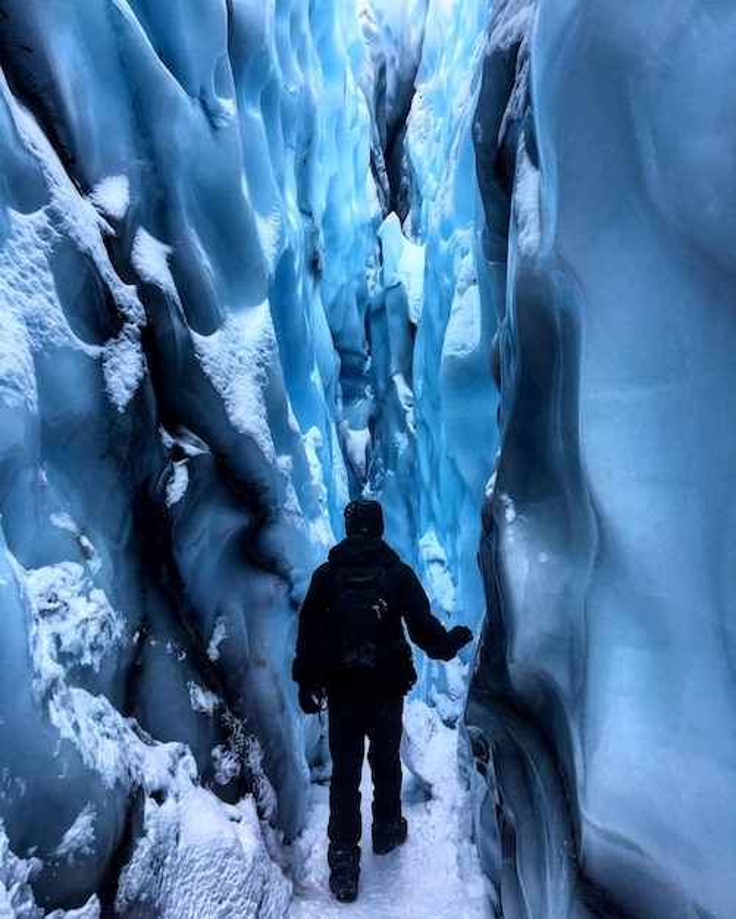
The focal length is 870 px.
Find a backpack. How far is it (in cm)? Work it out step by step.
Location: (366, 633)
Endpoints: (356, 565), (375, 689)
Apparent size = √((375 − 356)² + (689 − 565)²) = 125 px
True size ≈ 53.4 cm
Depth = focal length × true size ÷ apparent size = 870 × 53.4 ÷ 125 = 371.7 cm
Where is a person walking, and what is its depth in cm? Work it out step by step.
Location: (363, 677)
Endpoints: (351, 900), (369, 501)
Apparent size = √((369 − 351)² + (900 − 501)²) = 399 px
True size ≈ 173.1 cm
Depth = focal length × true size ÷ apparent size = 870 × 173.1 ÷ 399 = 377.4 cm
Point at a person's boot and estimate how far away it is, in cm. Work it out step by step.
Location: (344, 871)
Endpoints: (343, 846), (345, 902)
Apparent size = √((345 − 343)² + (902 − 846)²) = 56 px
True size ≈ 23.5 cm
Depth = focal length × true size ÷ apparent size = 870 × 23.5 ÷ 56 = 365.1 cm
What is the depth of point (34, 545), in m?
2.886
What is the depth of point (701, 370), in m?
2.543
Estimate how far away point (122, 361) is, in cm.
337.8
